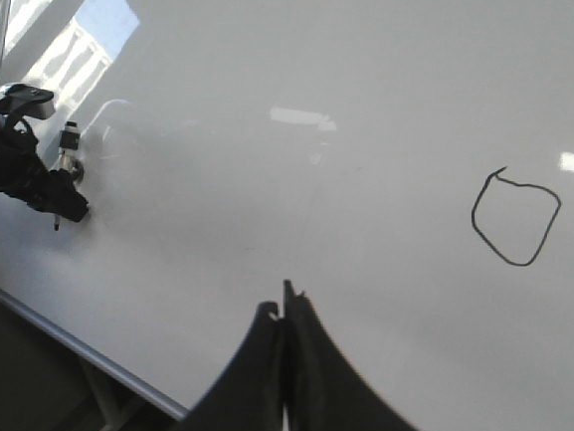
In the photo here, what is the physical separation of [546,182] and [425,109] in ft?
0.36

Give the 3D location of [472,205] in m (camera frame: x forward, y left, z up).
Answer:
(0.393, -0.147, 0.008)

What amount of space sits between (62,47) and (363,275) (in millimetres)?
518

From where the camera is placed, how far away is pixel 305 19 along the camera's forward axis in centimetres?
47.1

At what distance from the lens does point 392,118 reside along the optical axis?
1.399 feet

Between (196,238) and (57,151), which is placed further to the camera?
(57,151)

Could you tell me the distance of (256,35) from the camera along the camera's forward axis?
1.635 ft

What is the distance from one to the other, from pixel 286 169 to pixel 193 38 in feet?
0.63

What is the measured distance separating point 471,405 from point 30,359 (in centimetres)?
103.2

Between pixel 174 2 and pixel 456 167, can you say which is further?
pixel 174 2

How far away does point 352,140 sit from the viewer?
445 millimetres

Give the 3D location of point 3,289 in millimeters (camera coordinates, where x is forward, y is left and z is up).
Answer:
(757, 438, -113)

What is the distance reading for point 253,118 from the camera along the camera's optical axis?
0.50 metres

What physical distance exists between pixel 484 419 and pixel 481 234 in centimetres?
14.2

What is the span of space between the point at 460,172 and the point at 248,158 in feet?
0.69

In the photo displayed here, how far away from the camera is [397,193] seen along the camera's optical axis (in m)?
0.42

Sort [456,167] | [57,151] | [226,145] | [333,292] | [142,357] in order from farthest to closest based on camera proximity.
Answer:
[57,151]
[142,357]
[226,145]
[333,292]
[456,167]

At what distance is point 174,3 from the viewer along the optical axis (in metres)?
0.56

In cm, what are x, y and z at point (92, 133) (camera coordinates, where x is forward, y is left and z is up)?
(62.7, 25.1, 10.5)

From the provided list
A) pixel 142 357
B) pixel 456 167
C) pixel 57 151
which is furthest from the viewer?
pixel 57 151

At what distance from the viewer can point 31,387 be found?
114.0cm

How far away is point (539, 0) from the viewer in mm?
374

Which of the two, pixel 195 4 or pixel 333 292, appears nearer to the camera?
pixel 333 292
